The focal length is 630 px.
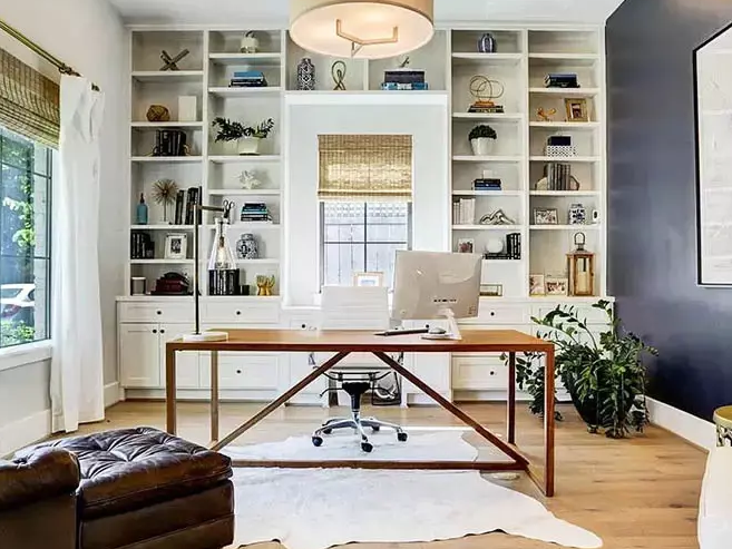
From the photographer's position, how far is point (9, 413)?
355 cm

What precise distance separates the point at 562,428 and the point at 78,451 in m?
3.12

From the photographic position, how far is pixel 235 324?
5.02m

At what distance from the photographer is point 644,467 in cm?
333

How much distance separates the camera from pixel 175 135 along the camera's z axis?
209 inches

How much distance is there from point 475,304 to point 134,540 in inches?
77.3

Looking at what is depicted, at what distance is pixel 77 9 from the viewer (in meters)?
4.36

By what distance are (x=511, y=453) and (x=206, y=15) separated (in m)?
4.10

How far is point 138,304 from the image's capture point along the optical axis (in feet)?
16.5

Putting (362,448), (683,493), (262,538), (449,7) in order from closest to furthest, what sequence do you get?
1. (262,538)
2. (683,493)
3. (362,448)
4. (449,7)

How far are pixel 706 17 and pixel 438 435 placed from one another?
2938mm

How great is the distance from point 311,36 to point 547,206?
325 cm

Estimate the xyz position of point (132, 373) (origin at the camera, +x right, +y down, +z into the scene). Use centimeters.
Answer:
(-189, 80, 503)

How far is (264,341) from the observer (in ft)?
9.85

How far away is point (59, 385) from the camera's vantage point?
3.97 meters

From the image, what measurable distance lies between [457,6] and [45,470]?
4441mm

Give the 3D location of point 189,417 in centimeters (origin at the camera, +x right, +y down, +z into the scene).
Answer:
(-129, 105, 456)

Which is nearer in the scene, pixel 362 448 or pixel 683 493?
pixel 683 493

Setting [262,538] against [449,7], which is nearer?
[262,538]

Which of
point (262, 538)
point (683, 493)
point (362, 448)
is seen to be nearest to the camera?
point (262, 538)

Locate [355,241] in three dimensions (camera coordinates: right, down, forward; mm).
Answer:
(-90, -299, 5628)

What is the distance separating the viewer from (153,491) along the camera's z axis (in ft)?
6.65

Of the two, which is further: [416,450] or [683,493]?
[416,450]
